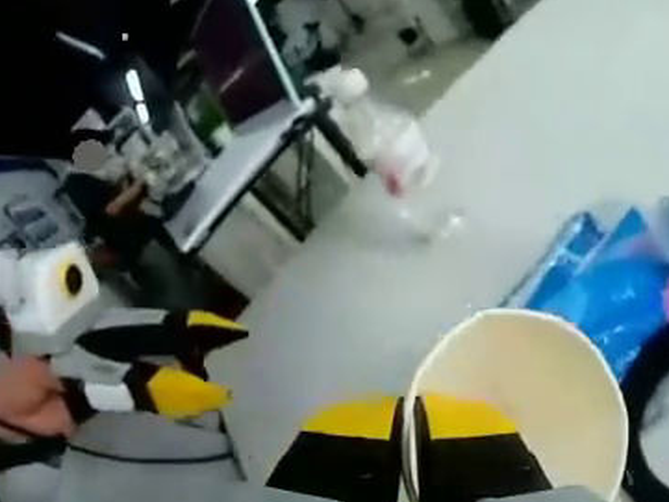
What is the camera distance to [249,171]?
48.9 cm

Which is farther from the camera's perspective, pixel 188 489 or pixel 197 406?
pixel 188 489

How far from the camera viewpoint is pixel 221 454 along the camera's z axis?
357 mm

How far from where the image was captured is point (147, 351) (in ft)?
0.93

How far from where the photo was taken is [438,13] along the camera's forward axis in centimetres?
325.1

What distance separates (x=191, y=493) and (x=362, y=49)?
15.192 ft

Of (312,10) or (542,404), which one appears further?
(312,10)

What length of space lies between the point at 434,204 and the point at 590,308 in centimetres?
25.0

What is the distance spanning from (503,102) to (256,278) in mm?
1503

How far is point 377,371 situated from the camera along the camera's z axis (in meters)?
0.31

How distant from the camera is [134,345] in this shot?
278 mm

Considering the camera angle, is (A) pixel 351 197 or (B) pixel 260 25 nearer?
(B) pixel 260 25

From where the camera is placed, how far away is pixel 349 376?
0.33 m

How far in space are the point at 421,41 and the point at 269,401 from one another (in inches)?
164.06

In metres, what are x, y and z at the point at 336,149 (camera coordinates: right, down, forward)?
(0.001, -0.187, 0.708)

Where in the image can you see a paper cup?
(516, 397)

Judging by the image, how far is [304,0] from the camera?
13.079 ft

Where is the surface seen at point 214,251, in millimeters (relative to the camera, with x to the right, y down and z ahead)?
(-543, 9, 1713)
